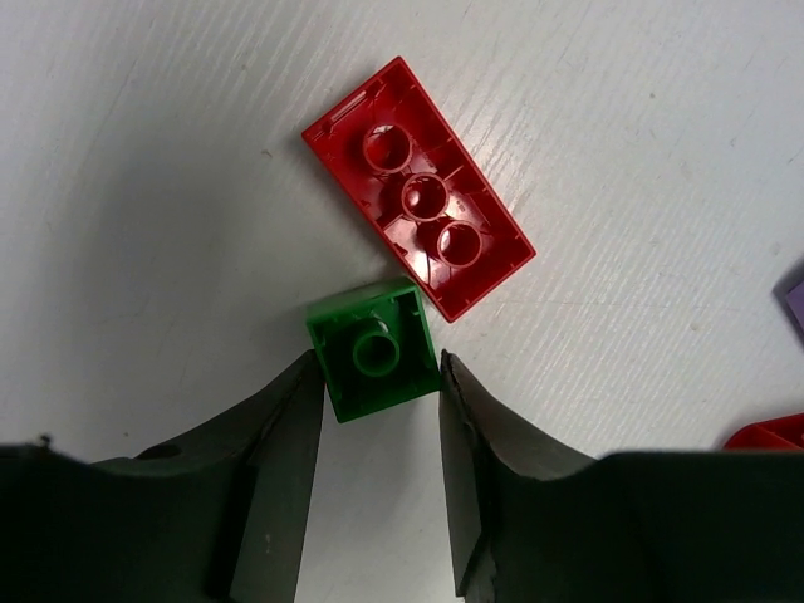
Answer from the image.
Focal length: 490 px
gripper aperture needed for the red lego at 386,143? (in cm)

Side to side, the width of the red lego at 386,143 is about 3.1 cm.

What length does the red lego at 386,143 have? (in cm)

Judging from the image, the red lego at 386,143 is about 6.2 cm long.

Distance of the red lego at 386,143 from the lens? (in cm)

The distance between the lens and the red lego at 386,143 is 12.7 cm.

